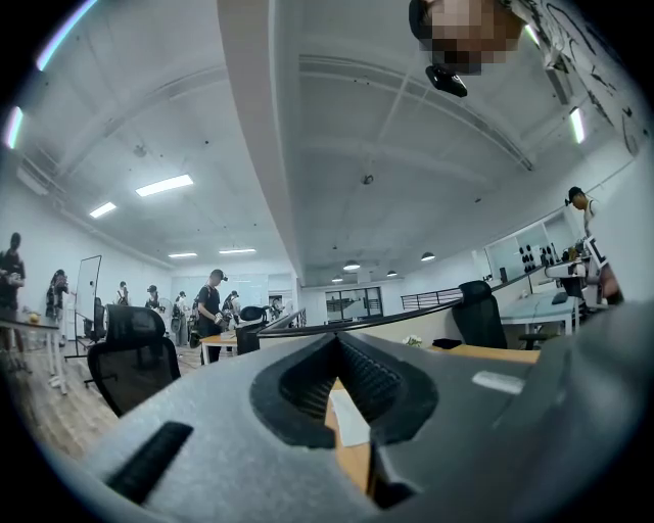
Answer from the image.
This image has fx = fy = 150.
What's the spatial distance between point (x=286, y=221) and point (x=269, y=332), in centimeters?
About 136.0 centimeters, straight-line.
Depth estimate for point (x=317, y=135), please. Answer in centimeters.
Its depth is about 202.0 centimeters.
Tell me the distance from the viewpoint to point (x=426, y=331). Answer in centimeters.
It's roughly 93.1 centimeters from the lens.
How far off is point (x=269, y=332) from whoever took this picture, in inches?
The depth is 33.2 inches.
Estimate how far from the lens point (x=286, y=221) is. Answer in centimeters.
It's roughly 183.6 centimeters from the lens.
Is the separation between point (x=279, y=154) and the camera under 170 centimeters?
Yes.
